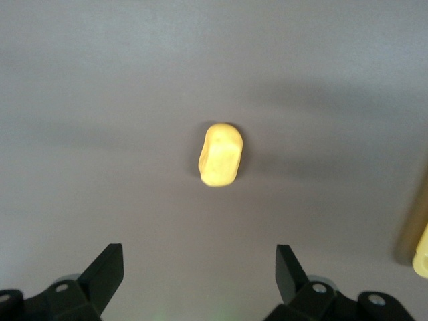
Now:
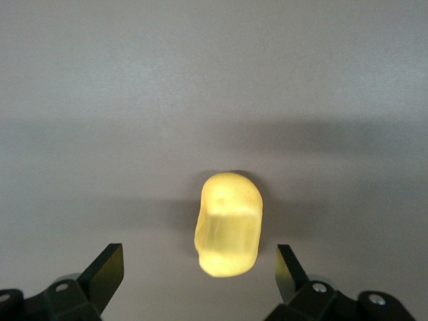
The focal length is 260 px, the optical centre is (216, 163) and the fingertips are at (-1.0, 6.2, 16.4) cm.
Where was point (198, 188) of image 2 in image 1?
[202, 133]
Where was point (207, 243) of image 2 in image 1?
[207, 166]
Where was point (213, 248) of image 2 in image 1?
[211, 168]
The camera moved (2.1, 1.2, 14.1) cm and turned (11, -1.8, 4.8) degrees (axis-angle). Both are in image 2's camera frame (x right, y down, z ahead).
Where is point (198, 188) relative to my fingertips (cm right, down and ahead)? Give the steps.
Same point in image 1: (202, 133)
Lens distortion: too large to triangulate
Depth ≈ 25.5 cm
Right of the camera = (x - centre x) × depth / focal length = (198 - 216) × 25.5 / 260 = -1.8 cm
Down from the camera = (y - centre y) × depth / focal length = (188 - 163) × 25.5 / 260 = 2.5 cm
Offset = (right, down, depth) - fingertips = (-1.8, 2.5, 25.5) - (-1.0, 6.2, 16.4) = (-0.8, -3.7, 9.1) cm
Between the fingers? no
